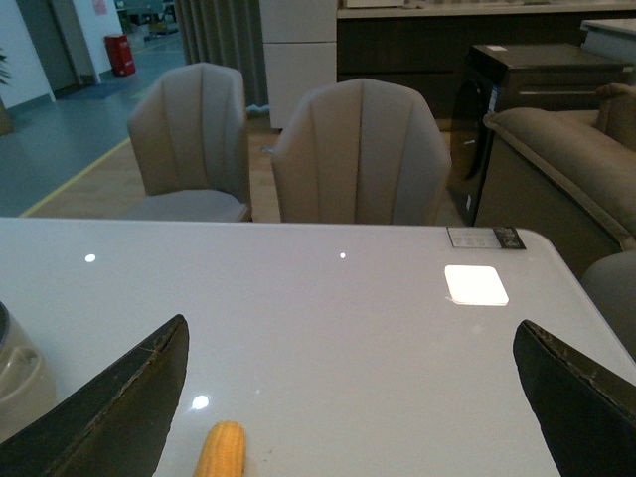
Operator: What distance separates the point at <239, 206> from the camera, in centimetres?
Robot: 143.3 cm
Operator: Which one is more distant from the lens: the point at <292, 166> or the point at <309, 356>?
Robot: the point at <292, 166>
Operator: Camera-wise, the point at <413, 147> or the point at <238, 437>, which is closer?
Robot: the point at <238, 437>
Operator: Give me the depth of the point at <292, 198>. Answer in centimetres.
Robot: 101.8 cm
